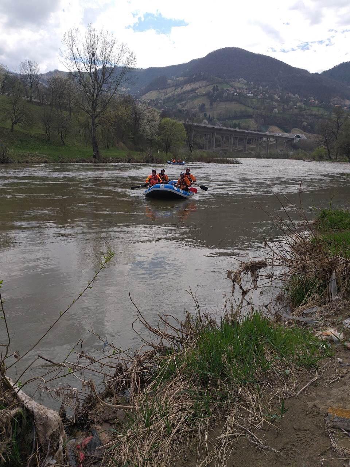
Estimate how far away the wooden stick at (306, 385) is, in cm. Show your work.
Edge pixels: (318, 372), (296, 396)
Real size ~ 23.9 cm
Apparent size = sqrt((318 - 296)**2 + (396 - 372)**2) = 33 px
Focal length ~ 360 px
Depth = focal length * real size / apparent size = 360 * 23.9 / 33 = 260.7 cm
